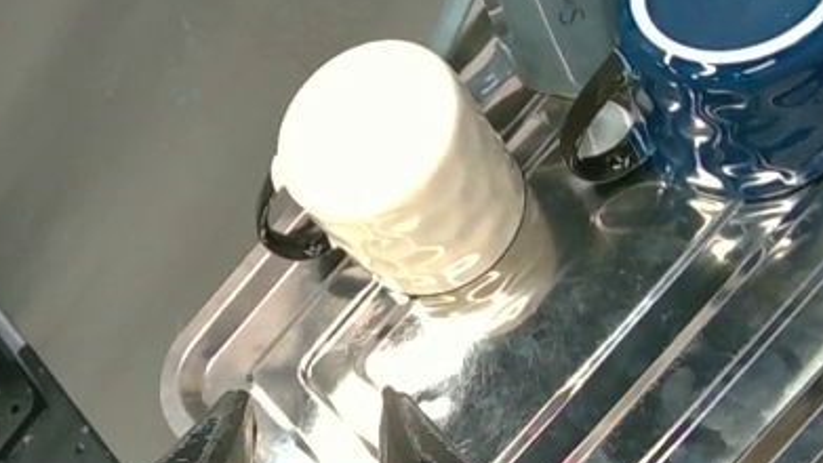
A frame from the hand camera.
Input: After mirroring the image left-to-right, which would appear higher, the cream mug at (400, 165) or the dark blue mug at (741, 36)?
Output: the dark blue mug
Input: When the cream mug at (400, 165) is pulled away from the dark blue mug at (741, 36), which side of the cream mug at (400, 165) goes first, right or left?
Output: left
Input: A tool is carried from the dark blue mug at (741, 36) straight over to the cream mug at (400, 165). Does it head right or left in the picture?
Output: left
